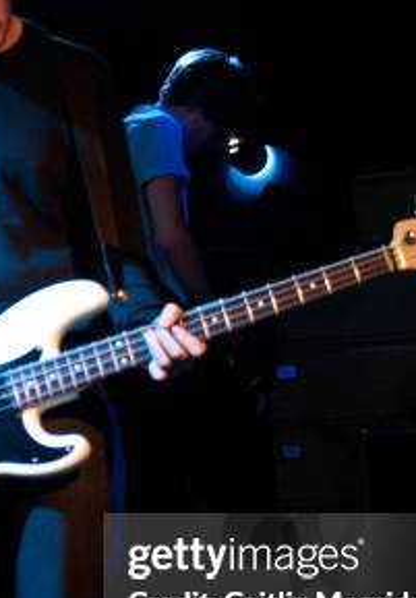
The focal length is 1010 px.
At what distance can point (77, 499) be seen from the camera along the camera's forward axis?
88.3 inches

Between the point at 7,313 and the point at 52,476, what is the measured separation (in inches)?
15.4

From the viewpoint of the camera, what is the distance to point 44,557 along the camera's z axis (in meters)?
2.22

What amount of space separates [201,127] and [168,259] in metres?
0.82

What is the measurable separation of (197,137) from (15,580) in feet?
8.28

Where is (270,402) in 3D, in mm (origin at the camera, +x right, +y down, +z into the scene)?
(570, 953, 9232)

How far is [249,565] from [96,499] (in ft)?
16.4

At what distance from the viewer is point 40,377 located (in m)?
2.24

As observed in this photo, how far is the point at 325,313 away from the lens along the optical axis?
9228 mm

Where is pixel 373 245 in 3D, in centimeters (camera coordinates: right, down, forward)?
(42, -14, 259)

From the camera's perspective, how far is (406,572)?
7.02m

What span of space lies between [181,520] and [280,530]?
1479 mm

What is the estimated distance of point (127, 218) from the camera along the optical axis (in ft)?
8.23

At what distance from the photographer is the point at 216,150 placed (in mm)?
4630

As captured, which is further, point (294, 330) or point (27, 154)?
point (294, 330)

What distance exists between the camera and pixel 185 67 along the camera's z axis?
4385 mm

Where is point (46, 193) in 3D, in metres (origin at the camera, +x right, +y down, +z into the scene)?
(-0.39, -0.25, 2.42)

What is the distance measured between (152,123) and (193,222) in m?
3.38

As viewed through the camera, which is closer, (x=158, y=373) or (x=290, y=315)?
(x=158, y=373)

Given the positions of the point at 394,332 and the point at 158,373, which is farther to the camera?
the point at 394,332

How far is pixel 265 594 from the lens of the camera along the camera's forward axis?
686cm
